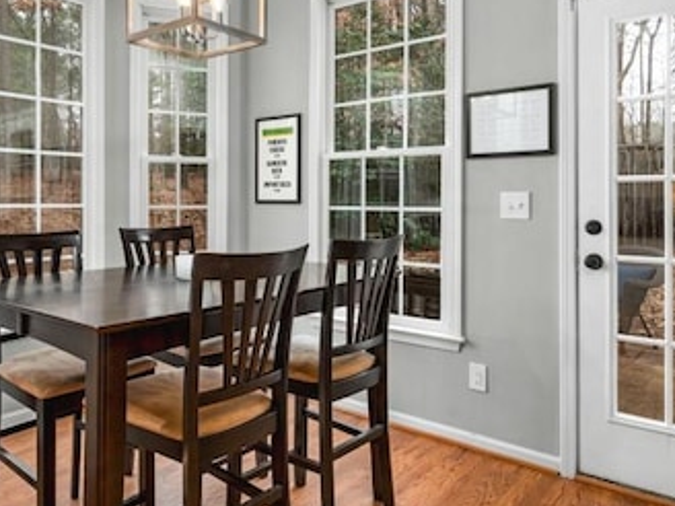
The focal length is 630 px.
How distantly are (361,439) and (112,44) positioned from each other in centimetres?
260

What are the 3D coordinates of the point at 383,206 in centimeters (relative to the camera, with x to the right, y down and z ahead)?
(24, -26, 349)

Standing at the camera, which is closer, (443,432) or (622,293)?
(622,293)

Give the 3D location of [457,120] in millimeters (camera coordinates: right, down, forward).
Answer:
(575, -657, 3104)

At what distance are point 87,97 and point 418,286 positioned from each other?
6.99ft

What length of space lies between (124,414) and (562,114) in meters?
2.18

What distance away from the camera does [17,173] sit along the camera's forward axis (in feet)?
10.3

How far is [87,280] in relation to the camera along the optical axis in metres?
2.28

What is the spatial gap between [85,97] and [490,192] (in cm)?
226

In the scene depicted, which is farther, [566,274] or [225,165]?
[225,165]

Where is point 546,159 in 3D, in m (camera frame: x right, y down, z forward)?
(0.90, -0.42, 2.87)

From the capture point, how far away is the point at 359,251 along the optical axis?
2.09m

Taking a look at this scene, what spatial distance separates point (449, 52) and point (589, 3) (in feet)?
2.13

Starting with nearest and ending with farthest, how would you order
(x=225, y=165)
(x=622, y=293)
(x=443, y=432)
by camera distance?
(x=622, y=293)
(x=443, y=432)
(x=225, y=165)

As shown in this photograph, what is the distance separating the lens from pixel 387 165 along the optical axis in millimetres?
3451

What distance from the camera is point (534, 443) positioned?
301 centimetres

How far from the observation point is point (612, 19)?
2675 mm

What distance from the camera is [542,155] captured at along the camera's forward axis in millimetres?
2871

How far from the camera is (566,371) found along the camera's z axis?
2.89 metres

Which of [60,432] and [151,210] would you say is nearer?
[60,432]

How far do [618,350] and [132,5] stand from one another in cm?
237

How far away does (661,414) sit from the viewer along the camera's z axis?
2735 millimetres

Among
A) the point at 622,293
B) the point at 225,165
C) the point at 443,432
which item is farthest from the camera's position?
the point at 225,165
